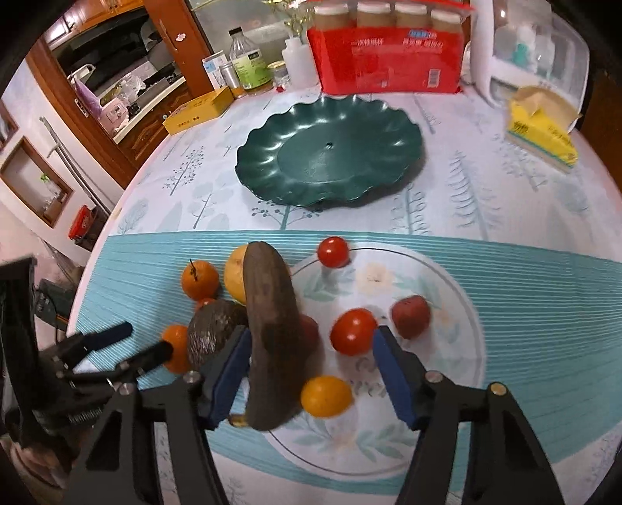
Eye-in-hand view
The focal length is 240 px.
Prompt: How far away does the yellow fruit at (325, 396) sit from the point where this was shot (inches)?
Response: 5.5 inches

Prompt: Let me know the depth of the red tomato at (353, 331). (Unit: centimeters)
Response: 15.8 centimeters

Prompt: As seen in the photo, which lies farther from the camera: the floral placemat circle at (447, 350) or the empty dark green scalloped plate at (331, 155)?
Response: The empty dark green scalloped plate

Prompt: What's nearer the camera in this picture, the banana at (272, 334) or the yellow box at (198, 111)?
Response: The banana

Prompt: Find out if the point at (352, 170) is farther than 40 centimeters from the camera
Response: No

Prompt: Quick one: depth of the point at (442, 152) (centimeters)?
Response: 24.9 centimeters

